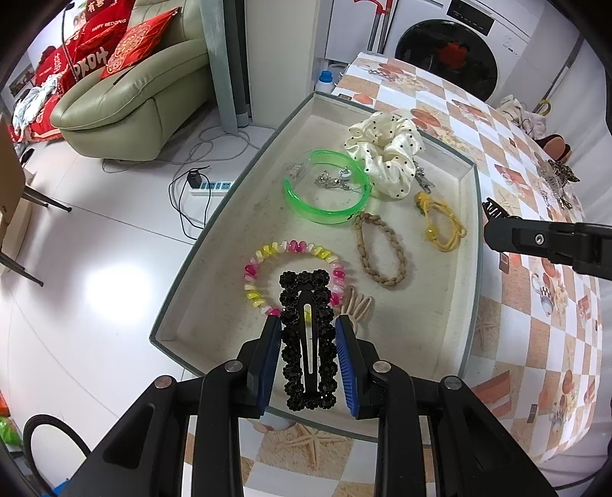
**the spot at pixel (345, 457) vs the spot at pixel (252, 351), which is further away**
the spot at pixel (345, 457)

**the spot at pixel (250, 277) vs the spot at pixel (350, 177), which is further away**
the spot at pixel (350, 177)

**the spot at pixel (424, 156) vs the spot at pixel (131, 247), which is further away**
the spot at pixel (131, 247)

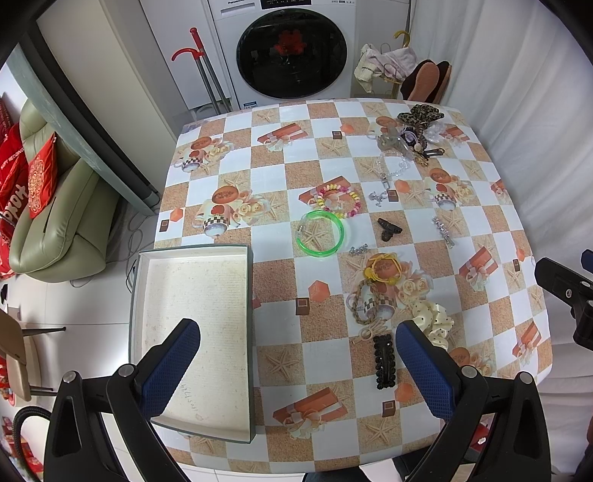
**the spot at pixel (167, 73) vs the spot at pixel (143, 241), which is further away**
the spot at pixel (143, 241)

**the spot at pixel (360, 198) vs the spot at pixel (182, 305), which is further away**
the spot at pixel (360, 198)

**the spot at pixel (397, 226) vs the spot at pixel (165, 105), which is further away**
the spot at pixel (165, 105)

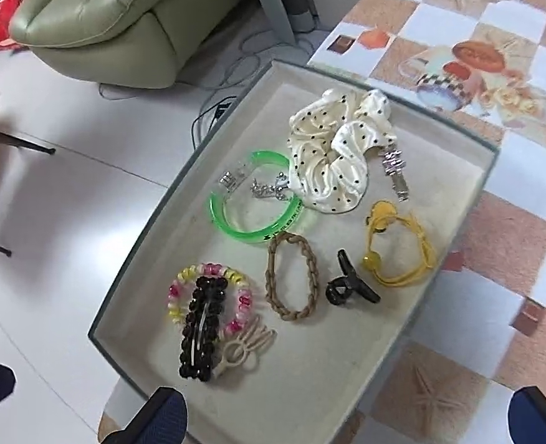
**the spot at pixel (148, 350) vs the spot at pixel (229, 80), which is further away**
the spot at pixel (229, 80)

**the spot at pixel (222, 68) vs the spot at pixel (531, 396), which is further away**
the spot at pixel (222, 68)

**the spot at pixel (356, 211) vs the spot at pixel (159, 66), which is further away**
the spot at pixel (159, 66)

